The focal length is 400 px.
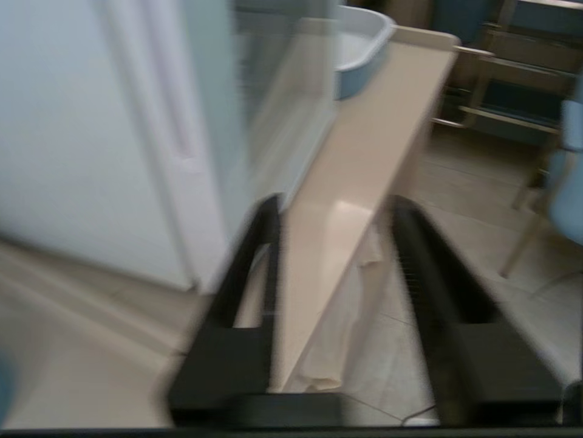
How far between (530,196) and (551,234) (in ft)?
0.648

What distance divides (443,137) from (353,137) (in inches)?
71.04

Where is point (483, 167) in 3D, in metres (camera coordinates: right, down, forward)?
(1.012, -0.273, 2.040)

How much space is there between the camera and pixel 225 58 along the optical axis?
263 mm

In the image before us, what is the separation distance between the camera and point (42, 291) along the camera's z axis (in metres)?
0.397

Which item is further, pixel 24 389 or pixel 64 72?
pixel 24 389

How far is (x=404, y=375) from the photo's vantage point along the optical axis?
1.313 m

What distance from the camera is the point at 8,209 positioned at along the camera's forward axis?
1.310ft

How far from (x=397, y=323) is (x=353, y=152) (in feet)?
3.331

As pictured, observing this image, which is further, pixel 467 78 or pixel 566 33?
pixel 467 78

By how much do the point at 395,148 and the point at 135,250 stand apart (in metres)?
0.405

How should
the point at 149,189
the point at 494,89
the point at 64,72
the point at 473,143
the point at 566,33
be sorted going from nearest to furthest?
1. the point at 64,72
2. the point at 149,189
3. the point at 566,33
4. the point at 494,89
5. the point at 473,143

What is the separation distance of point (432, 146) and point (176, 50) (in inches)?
83.53

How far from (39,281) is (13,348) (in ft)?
0.216

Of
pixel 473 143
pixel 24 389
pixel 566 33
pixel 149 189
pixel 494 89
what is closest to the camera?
pixel 149 189

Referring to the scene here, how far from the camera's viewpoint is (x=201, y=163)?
0.901 feet

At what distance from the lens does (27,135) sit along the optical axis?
0.310 metres

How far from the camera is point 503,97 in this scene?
74.76 inches

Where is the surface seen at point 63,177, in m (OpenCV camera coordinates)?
(-0.190, -0.035, 0.333)

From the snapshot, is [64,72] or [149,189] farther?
[149,189]

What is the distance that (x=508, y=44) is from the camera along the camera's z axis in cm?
171.8

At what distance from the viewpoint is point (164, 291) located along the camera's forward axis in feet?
1.374

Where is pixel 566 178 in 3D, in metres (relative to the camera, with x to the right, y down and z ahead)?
(0.867, -0.128, 1.206)
